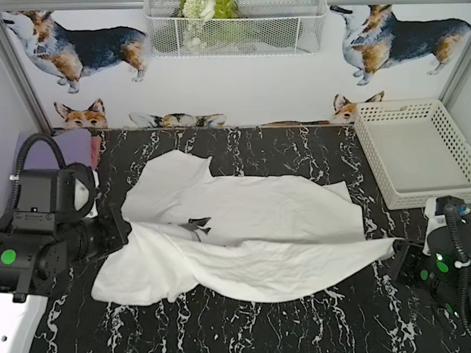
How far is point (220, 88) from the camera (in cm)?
118.6
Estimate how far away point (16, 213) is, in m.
0.484
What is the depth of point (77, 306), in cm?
89.6
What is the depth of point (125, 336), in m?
0.857
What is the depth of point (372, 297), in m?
0.905
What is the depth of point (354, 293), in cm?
91.2
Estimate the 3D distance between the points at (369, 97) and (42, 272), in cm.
104.3
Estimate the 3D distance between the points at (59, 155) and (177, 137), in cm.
64.7
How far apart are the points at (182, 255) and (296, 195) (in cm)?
45.8
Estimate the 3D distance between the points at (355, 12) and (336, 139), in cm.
36.8
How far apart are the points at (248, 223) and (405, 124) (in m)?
0.589
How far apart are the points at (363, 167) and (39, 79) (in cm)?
92.8
